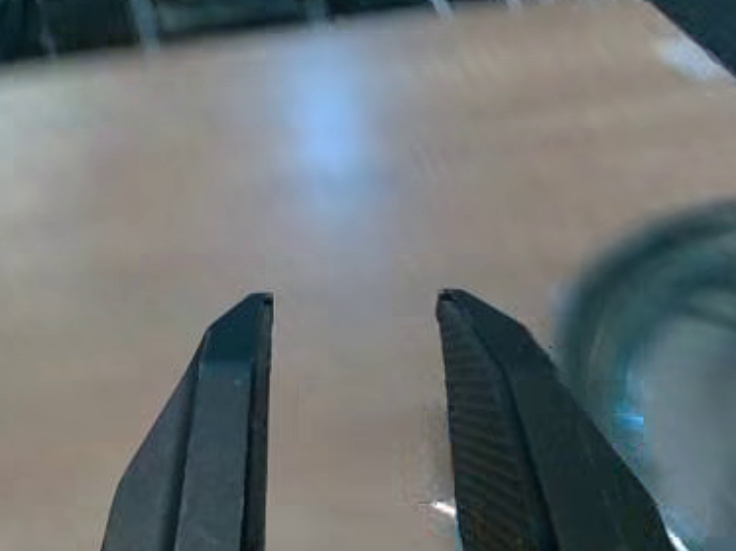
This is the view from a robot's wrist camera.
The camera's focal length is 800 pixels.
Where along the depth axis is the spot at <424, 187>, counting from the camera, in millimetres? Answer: 428 mm.
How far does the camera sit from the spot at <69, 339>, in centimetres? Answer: 35.2 cm.
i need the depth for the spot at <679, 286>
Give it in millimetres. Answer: 259 mm.
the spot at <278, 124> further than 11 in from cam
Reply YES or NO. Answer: YES.
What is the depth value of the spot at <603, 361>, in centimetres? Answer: 24.9 cm.
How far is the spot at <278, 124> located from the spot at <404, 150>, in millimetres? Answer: 88 mm.
